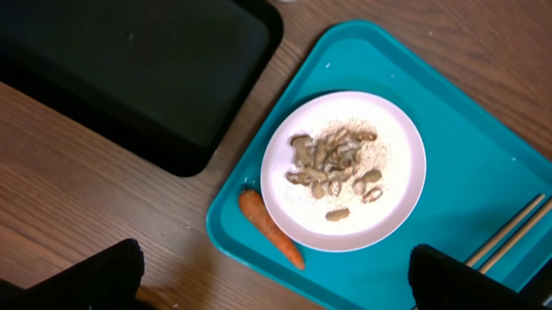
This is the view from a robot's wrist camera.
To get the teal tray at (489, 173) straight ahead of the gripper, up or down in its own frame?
Down

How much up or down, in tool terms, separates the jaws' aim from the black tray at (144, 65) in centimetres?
2.9 cm up

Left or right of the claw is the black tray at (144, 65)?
Left

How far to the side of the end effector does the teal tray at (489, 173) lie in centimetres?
26.3 cm to the right

